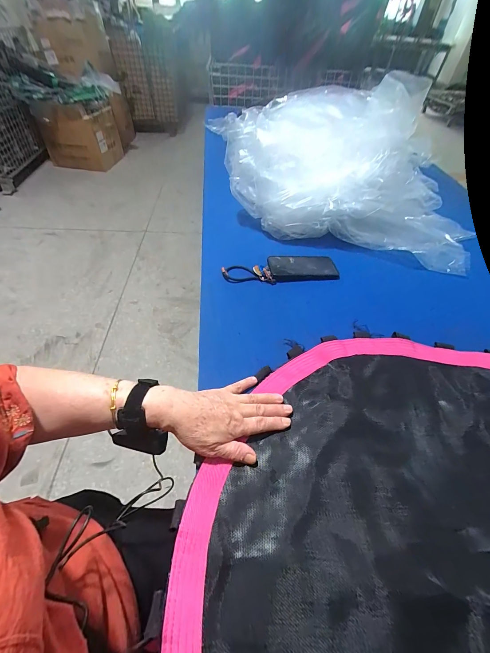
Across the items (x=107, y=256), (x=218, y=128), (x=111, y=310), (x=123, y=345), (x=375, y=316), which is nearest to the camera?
(x=375, y=316)

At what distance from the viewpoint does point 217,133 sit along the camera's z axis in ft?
4.101

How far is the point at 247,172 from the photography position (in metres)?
0.701

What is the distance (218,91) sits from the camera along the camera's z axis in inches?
65.46

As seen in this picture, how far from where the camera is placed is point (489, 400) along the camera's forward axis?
445 mm

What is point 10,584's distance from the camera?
0.540ft

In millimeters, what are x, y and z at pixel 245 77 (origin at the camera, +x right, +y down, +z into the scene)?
(4, -1365, 1502)

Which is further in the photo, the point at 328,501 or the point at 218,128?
the point at 218,128

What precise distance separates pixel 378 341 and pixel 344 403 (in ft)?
0.517

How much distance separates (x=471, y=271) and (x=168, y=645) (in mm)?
879

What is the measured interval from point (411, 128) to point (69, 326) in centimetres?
161.3

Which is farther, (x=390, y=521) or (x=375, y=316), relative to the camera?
(x=375, y=316)

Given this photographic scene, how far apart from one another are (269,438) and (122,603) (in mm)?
263

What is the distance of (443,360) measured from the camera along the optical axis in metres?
0.500

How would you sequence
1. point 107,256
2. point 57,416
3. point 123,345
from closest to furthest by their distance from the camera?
point 57,416 < point 123,345 < point 107,256

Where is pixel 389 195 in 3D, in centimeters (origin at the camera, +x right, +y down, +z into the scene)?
(36.5, -33.1, 69.2)

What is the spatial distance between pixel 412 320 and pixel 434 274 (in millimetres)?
137

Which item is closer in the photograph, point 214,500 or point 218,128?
point 214,500

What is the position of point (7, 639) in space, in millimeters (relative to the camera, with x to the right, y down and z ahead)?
(-129, 171, 150)

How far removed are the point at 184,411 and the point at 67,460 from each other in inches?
38.44

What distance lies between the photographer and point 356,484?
0.370m

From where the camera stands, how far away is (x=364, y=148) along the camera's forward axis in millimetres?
673

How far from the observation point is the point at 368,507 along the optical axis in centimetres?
35.4
